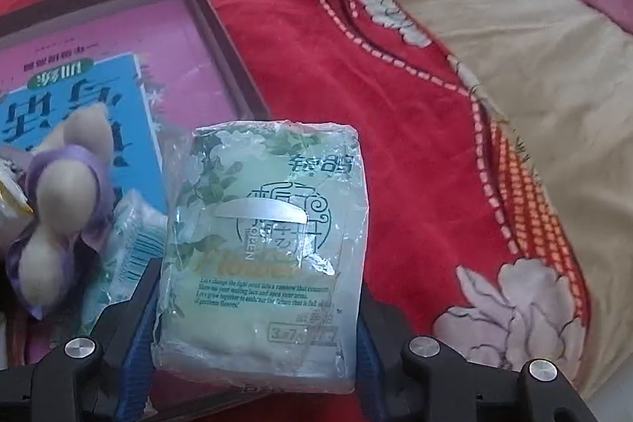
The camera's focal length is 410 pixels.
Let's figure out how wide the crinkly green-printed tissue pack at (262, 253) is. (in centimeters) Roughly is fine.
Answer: Just about 5 centimeters.
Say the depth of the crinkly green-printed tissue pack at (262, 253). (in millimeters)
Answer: Maybe 100 millimeters.
